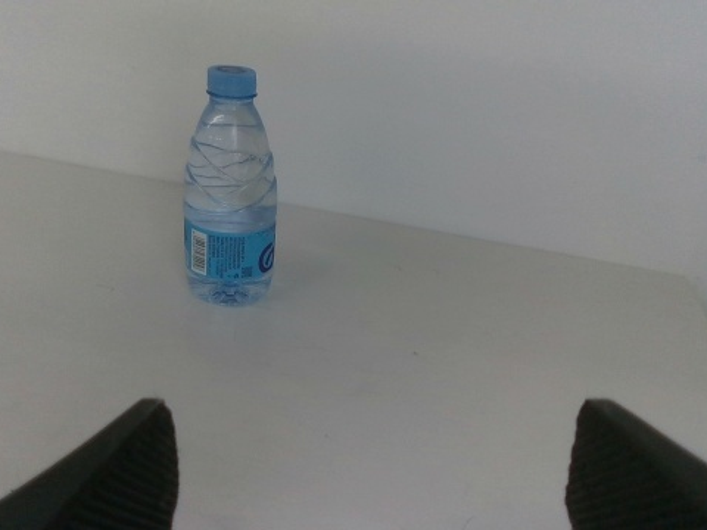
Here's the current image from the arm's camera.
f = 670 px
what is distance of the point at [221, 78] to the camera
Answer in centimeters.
42.0 cm.
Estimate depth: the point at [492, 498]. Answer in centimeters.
34.9 cm.
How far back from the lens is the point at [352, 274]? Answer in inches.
21.8 in.
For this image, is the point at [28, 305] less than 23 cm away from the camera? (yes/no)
No.
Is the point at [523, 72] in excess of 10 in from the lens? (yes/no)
Yes.
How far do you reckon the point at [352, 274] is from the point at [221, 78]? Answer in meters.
0.201 m.
